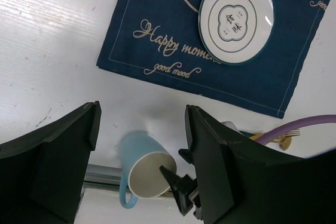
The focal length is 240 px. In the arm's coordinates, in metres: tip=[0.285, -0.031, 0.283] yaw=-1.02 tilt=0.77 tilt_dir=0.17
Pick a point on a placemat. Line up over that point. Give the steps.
Placemat: at (139, 15)
Where the gripper would land: (93, 65)
Error right in the picture ≈ 0.079 m
Error up in the picture ≈ 0.085 m
Picture right, in the arm's axes = (cos(yaw), sin(yaw)) = (cos(-1.02), sin(-1.02)) = (0.523, -0.852)
Picture up, in the arm's axes = (-sin(yaw), cos(yaw)) = (0.852, 0.523)
Move = error right × picture right + error up × picture up = 0.079 × (0.523, -0.852) + 0.085 × (0.852, 0.523) = (0.114, -0.023) m
Target = tip + move = (0.285, -0.031) + (0.114, -0.023) = (0.399, -0.054) m
Length of the move = √(0.114² + (-0.023)²) = 0.116 m
Lined up before moving (within 0.02 m)? 0.116 ≥ 0.02, so no
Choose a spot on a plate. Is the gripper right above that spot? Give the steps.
Plate: at (236, 17)
Where the gripper would land: (93, 65)
Error right in the picture ≈ 0.280 m
Error up in the picture ≈ 0.090 m
Picture right, in the arm's axes = (cos(yaw), sin(yaw)) = (cos(-1.02), sin(-1.02)) = (0.523, -0.852)
Picture up, in the arm's axes = (-sin(yaw), cos(yaw)) = (0.852, 0.523)
Move = error right × picture right + error up × picture up = 0.280 × (0.523, -0.852) + 0.090 × (0.852, 0.523) = (0.223, -0.191) m
Target = tip + move = (0.285, -0.031) + (0.223, -0.191) = (0.508, -0.222) m
Length of the move = √(0.223² + (-0.191)²) = 0.294 m
Lined up (within 0.02 m)? 0.294 ≥ 0.02, so no
